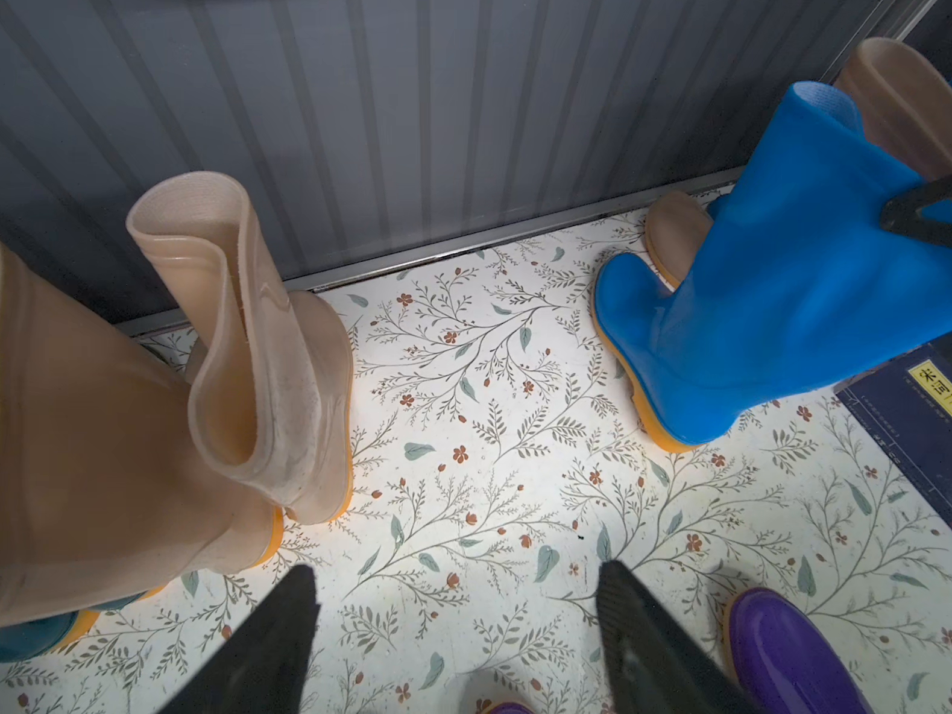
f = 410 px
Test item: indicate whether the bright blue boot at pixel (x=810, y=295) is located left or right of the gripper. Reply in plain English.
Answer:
That's right.
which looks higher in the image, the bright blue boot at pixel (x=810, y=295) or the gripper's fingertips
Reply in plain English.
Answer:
The bright blue boot at pixel (x=810, y=295) is higher in the image.
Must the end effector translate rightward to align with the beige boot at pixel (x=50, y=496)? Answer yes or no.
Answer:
No
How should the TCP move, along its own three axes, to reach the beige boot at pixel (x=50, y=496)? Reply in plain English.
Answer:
It's 6.6 inches left, 1.5 inches down and 2.5 inches forward in the gripper's frame.
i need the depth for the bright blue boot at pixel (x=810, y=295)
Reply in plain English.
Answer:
Depth: 10.3 inches.
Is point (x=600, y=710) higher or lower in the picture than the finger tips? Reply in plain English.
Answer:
Point (x=600, y=710) is lower in the picture.
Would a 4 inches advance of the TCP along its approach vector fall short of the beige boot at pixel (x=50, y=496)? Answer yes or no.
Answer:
No
